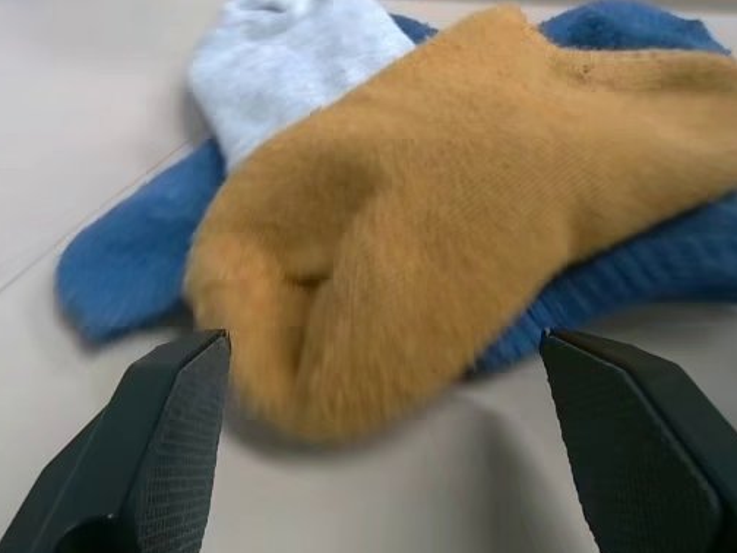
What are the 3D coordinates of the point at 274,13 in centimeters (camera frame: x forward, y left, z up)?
(21.8, 3.5, 9.8)

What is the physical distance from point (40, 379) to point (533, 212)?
119 millimetres

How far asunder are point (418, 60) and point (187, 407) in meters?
0.103

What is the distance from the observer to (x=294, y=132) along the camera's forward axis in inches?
4.79

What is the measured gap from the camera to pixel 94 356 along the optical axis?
0.451 ft

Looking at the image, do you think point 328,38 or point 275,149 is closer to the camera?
point 275,149

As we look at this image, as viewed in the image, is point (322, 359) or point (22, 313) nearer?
point (322, 359)

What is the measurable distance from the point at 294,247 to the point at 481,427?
5.1cm

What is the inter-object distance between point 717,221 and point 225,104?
0.471ft

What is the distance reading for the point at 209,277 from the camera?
11.7 cm

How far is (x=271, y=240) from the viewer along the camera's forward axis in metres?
0.118

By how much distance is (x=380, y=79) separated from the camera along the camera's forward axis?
0.138 meters

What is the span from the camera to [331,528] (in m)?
0.097

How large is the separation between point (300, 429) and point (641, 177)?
8.3 cm

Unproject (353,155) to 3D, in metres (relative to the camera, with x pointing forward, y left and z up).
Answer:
(0.112, 0.003, 0.023)

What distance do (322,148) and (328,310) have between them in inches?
1.34

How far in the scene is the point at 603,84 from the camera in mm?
152

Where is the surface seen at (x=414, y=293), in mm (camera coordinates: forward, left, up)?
(100, -8, -3)

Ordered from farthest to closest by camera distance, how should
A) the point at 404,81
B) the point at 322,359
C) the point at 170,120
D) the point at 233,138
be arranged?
the point at 170,120, the point at 233,138, the point at 404,81, the point at 322,359

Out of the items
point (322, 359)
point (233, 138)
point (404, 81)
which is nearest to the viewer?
point (322, 359)

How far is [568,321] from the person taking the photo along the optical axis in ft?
0.382

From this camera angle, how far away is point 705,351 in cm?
11.5

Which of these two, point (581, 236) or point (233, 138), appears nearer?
point (581, 236)
